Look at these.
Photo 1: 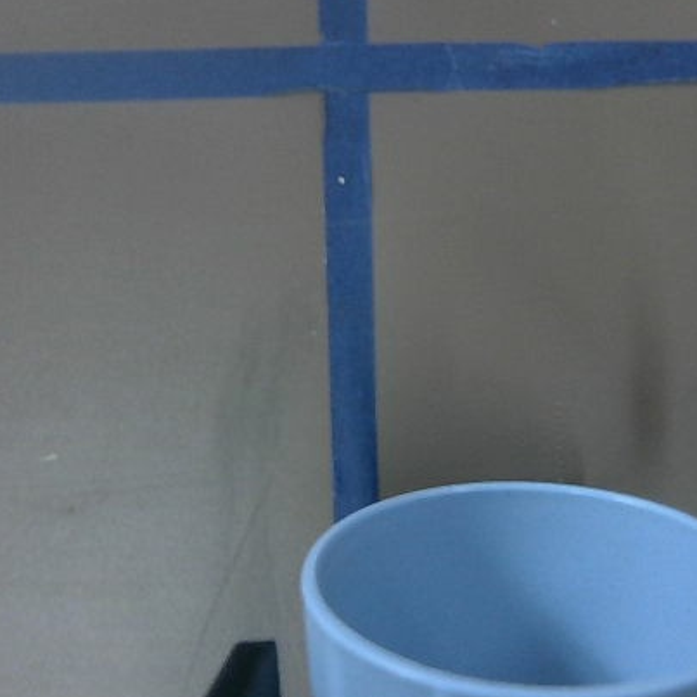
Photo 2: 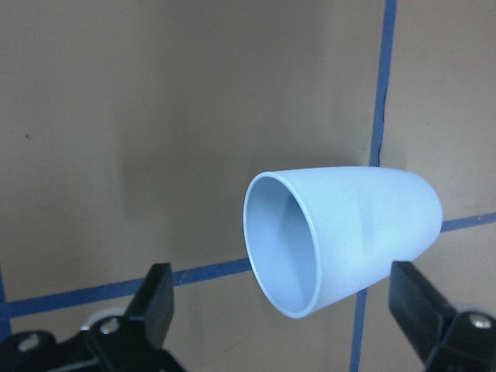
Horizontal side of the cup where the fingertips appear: left
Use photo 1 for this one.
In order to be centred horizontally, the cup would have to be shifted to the left.
